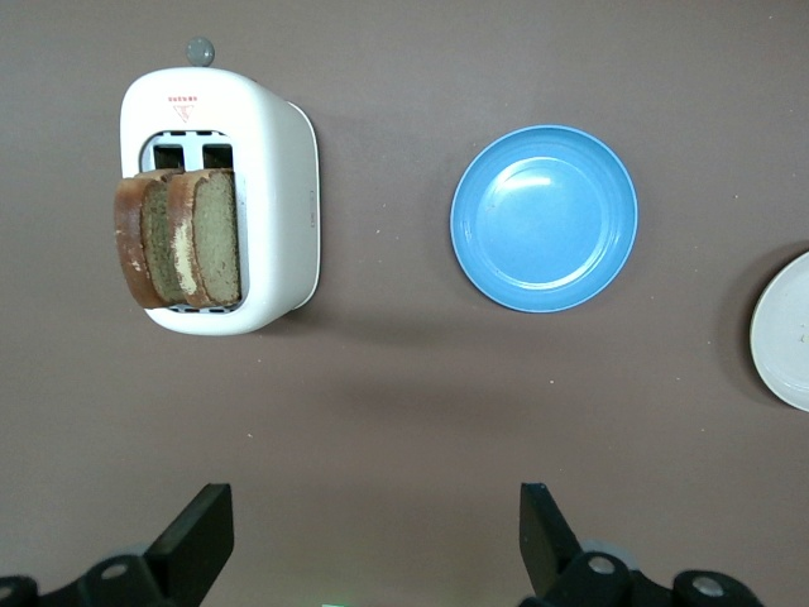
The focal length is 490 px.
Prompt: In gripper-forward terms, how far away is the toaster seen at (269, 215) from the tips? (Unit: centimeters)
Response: ~25.6 cm

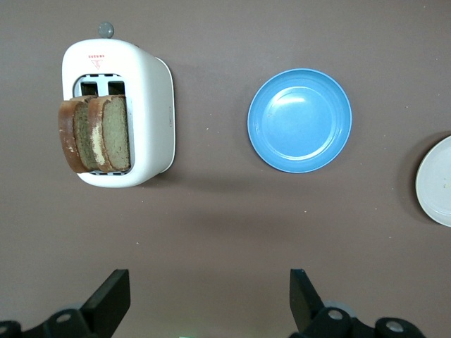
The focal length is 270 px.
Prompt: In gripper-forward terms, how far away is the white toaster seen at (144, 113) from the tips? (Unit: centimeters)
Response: ~25.3 cm

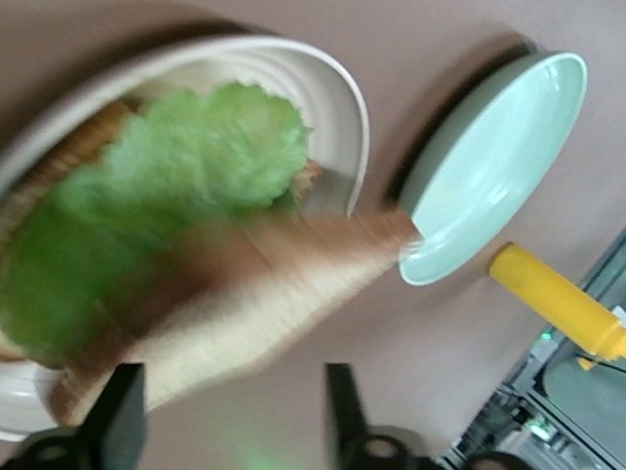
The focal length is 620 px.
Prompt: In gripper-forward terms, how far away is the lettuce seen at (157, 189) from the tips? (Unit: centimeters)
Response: ~2.8 cm

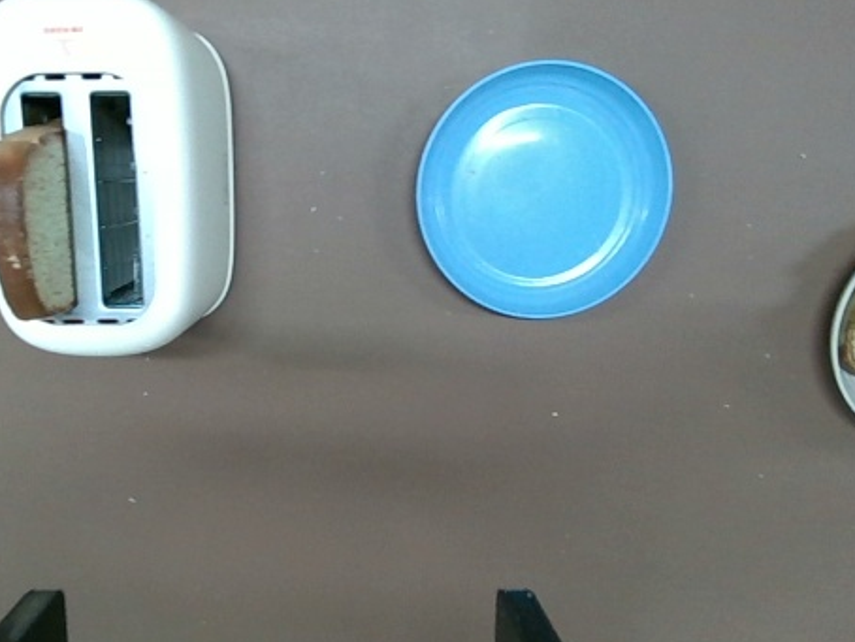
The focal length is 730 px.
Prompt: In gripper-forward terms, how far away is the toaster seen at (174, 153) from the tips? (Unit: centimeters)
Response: ~28.2 cm

